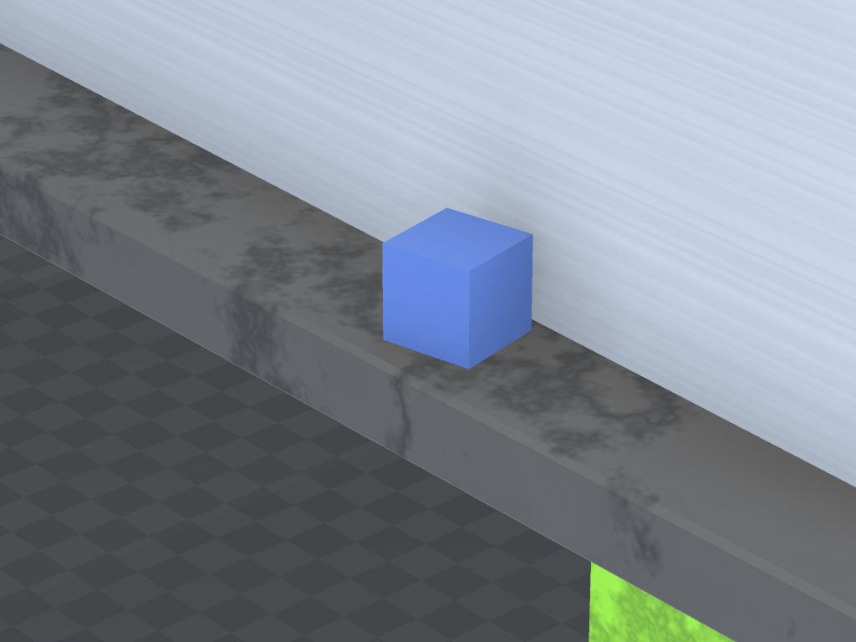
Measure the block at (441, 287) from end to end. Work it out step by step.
True size ≈ 4.6 cm
Opposite edges: (383, 286), (532, 289)
Size in the image = sqrt((532 - 383)^2 + (289 - 286)^2) = 149 px
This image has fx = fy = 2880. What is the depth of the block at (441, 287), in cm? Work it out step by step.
Distance from the camera = focal length * true size / size in the image = 2880 * 4.6 / 149 = 88.9 cm
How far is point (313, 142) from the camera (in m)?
0.963
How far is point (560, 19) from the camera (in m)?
0.844
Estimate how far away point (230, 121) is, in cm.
99.9
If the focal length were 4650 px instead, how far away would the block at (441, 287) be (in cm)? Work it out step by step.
Distance from the camera = focal length * true size / size in the image = 4650 * 4.6 / 149 = 143.6 cm
